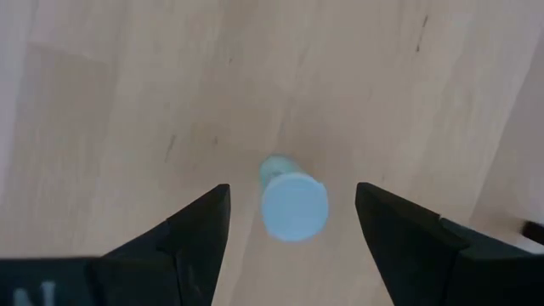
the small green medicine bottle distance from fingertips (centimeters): 0.9
